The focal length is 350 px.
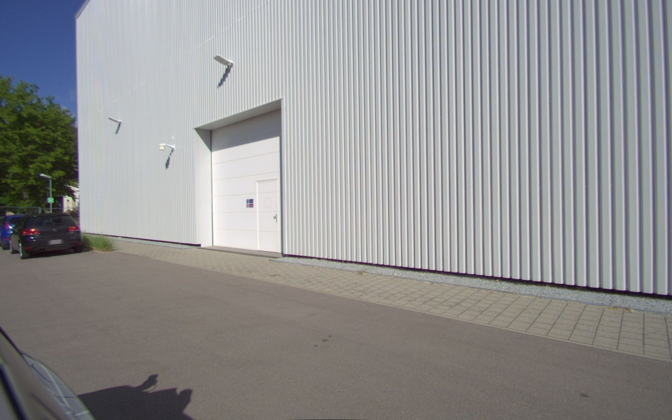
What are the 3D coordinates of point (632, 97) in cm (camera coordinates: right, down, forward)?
(411, -147, 476)

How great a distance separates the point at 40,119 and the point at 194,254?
35641 millimetres

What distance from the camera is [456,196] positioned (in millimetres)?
6420

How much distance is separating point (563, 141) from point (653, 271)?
81.6 inches

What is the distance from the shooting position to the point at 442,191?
6623 millimetres

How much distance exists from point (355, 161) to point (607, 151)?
4518mm

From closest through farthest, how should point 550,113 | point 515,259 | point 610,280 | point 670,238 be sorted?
1. point 670,238
2. point 610,280
3. point 550,113
4. point 515,259

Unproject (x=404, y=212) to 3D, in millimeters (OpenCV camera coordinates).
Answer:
(1505, 75, 7142)

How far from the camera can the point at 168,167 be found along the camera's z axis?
14.5m

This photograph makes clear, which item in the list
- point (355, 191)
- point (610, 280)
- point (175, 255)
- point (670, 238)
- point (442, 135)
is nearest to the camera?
point (670, 238)

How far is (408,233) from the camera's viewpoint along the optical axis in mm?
7107

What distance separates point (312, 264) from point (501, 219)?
4330 millimetres

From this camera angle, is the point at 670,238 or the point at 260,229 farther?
the point at 260,229

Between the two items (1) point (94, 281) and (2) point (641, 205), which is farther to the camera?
(1) point (94, 281)

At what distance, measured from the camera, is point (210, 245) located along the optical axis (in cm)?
1342

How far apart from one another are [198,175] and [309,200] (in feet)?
20.1

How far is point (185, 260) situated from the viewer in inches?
397

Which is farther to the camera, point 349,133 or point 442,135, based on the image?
point 349,133

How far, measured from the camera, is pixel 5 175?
35950 mm

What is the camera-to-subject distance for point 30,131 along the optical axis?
1323 inches

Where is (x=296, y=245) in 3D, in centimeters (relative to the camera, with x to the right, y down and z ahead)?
(-92, 94, 932)

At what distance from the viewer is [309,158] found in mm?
8993

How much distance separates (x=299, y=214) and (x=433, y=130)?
407 centimetres
